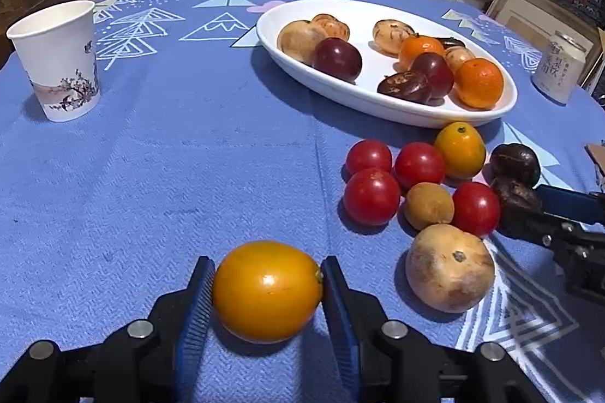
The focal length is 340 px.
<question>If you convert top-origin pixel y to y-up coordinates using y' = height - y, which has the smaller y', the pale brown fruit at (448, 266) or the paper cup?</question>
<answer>The pale brown fruit.</answer>
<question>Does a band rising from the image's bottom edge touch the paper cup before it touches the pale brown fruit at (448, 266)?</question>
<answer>No.</answer>
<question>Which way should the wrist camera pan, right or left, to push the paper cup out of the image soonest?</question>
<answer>Right.</answer>
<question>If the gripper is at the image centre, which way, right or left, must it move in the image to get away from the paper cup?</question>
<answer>Right.</answer>
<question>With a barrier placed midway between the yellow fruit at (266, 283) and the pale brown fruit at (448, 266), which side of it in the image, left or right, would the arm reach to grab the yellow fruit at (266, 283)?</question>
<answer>Left.</answer>
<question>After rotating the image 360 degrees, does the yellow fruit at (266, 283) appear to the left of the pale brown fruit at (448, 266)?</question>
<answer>Yes.</answer>
